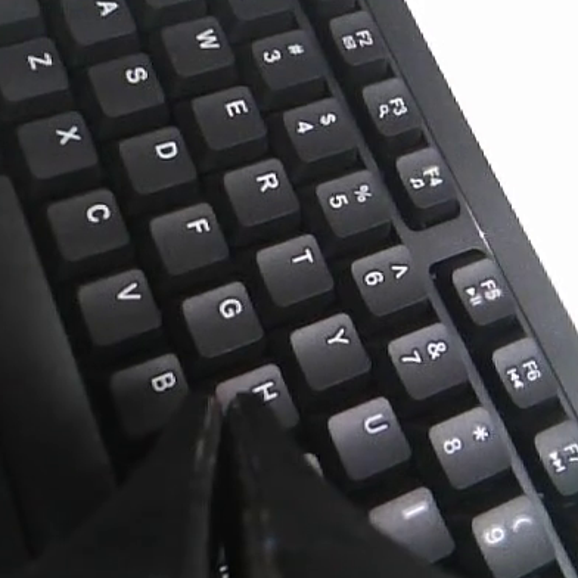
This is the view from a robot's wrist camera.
TCP lateral offset to the keyboard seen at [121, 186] = 2.0 cm left
the keyboard z distance from camera = 15.6 cm
